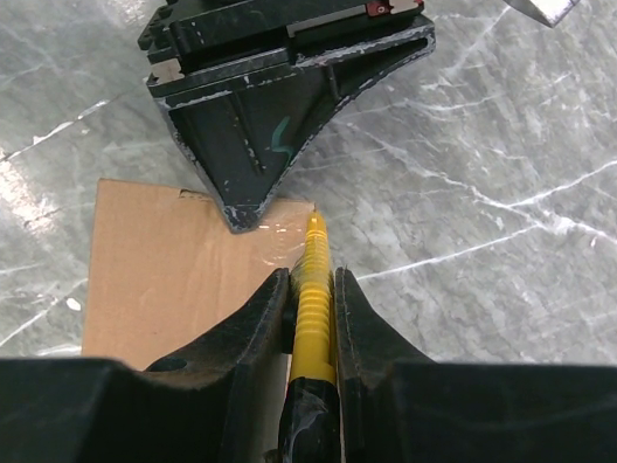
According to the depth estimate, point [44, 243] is 25.8 centimeters from the camera.
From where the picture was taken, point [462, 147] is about 30.9 centimeters away.
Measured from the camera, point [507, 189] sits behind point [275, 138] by 13.2 centimeters.
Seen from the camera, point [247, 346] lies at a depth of 8.5 centimeters.
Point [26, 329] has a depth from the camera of 25.9 centimeters.
